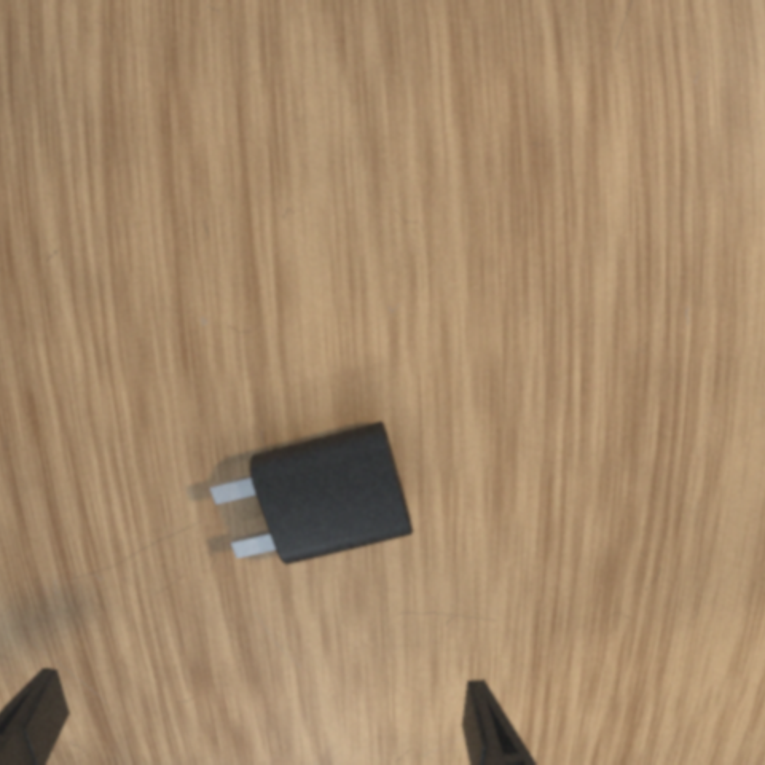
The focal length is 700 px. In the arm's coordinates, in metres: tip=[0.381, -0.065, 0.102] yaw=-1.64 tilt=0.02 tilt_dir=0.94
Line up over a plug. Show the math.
Plug: at (322, 496)
Going straight down, the gripper lands at: (296, 500)
Offset right in the image ≈ 0.009 m
Offset up in the image ≈ 0.002 m
Image right, in the arm's axes = (cos(yaw), sin(yaw)) = (cos(-1.64), sin(-1.64)) = (-0.069, -0.998)
Image up, in the arm's axes = (-sin(yaw), cos(yaw)) = (0.998, -0.069)
Move = offset right · image right + offset up · image up = 0.009 · (-0.069, -0.998) + 0.002 · (0.998, -0.069) = (0.001, -0.009) m
New position = tip + move = (0.381, -0.065) + (0.001, -0.009) = (0.382, -0.074) m
Length of the move = √(0.001² + (-0.009)²) = 0.009 m
Lined up already (within 0.02 m)? 0.009 < 0.02, so yes
